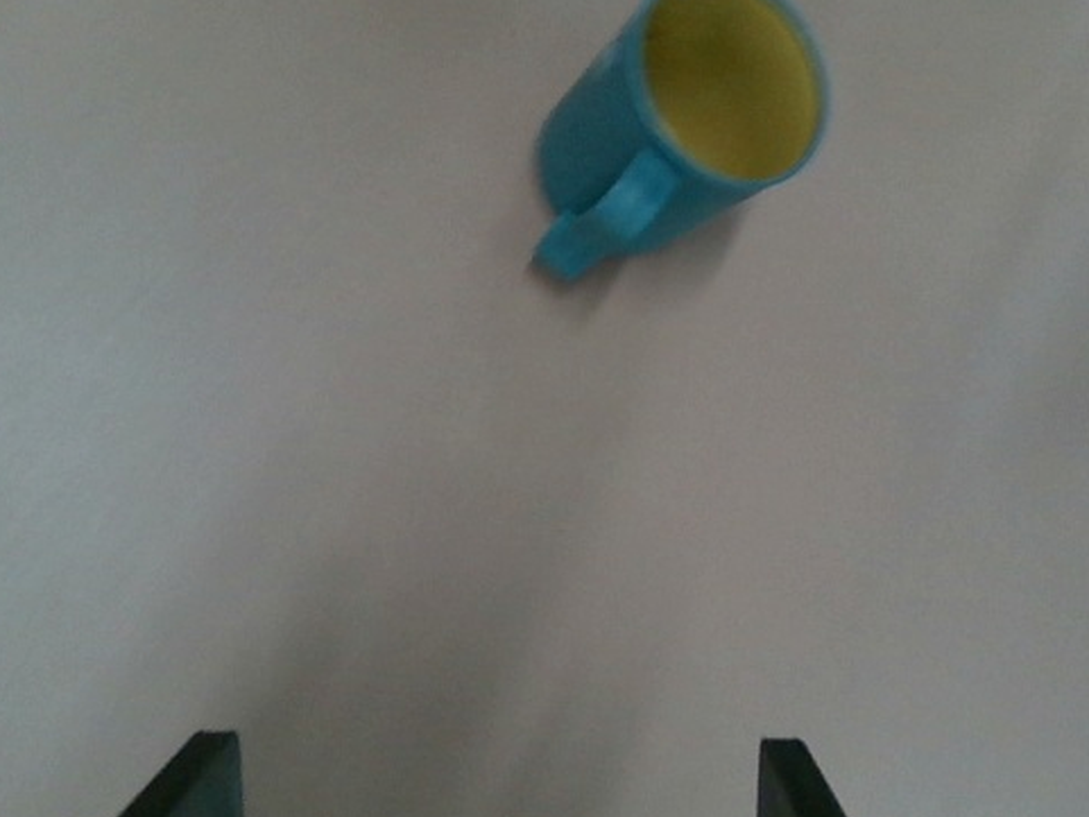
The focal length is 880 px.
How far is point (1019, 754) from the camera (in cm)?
44.4
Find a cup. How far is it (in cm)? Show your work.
Location: (698, 112)
Edge pixels: (541, 177), (808, 34)
Apparent span = sqrt((808 - 541)^2 + (177 - 34)^2) = 303 px
Real span ≈ 11.4 cm
Distance from the camera = focal length * real span / apparent span = 880 * 11.4 / 303 = 33.1 cm
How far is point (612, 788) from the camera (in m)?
0.353
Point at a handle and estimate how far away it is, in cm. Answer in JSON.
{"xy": [587, 236], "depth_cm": 32.2}
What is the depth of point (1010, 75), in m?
0.499
